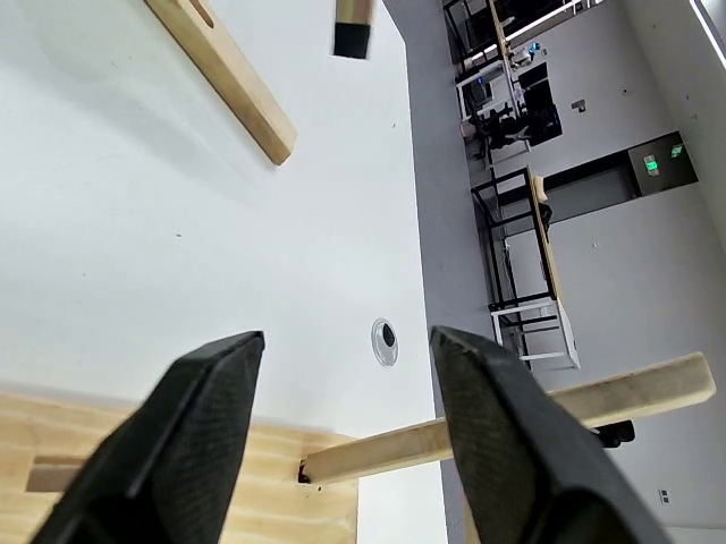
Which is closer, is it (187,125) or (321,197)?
(187,125)

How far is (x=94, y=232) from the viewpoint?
175 mm

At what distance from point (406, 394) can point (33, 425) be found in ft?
1.066

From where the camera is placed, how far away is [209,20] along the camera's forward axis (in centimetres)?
24.6

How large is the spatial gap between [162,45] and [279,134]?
3.58 inches

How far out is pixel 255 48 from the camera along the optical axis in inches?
12.08

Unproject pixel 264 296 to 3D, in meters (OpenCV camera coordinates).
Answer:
(-0.068, -0.005, 0.256)

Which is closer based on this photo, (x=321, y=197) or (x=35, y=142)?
(x=35, y=142)

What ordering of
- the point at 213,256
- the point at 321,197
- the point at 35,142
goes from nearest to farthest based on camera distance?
the point at 35,142
the point at 213,256
the point at 321,197

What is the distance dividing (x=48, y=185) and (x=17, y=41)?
0.246 ft

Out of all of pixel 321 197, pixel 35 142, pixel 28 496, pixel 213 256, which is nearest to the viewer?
pixel 28 496

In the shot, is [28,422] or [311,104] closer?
[28,422]

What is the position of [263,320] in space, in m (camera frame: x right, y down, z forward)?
(-0.068, 0.013, 0.250)

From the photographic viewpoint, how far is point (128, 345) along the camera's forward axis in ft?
0.580

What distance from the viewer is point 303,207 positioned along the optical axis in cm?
31.4

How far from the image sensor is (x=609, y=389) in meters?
0.152

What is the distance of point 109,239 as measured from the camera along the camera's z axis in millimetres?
180

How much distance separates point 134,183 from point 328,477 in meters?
0.207

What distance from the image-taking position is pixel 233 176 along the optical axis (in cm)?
25.5

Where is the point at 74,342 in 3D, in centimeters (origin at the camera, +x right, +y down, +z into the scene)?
(-12.9, 1.8, 15.8)

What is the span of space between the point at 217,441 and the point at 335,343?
0.238 metres

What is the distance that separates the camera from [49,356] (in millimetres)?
150

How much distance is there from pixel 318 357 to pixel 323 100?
0.940ft
